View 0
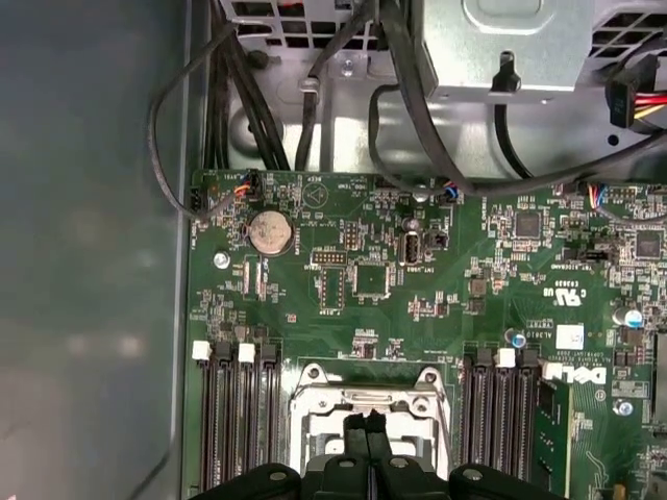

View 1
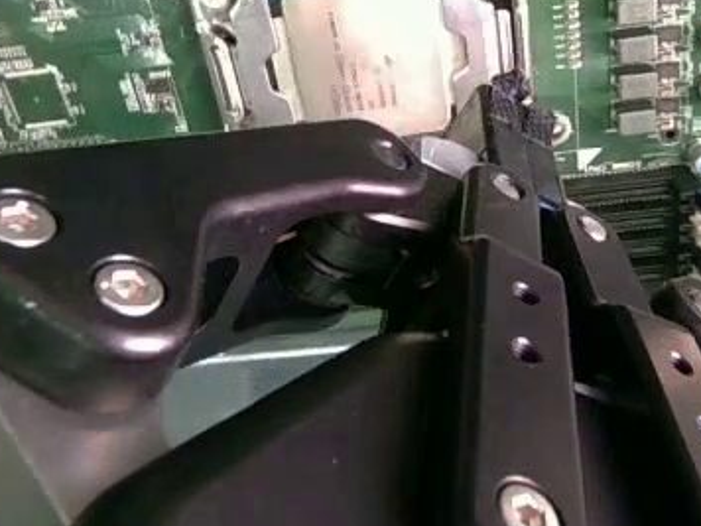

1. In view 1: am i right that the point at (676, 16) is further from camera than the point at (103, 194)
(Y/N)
Y
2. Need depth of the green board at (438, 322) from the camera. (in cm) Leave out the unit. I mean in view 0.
19.7
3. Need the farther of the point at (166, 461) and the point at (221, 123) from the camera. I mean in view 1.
point at (221, 123)
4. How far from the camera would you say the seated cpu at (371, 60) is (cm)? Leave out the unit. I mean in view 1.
19.4
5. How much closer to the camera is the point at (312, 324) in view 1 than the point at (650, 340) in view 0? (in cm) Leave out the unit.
8.3
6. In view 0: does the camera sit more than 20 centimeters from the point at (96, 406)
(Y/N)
N
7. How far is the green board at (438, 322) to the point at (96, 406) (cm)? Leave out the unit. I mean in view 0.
14.4
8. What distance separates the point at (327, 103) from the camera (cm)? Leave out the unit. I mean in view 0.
21.3
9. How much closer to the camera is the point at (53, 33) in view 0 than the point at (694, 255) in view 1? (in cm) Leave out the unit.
10.7
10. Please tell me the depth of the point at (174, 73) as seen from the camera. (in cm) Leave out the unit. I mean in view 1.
21.0
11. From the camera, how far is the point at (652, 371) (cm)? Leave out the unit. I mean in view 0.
19.5
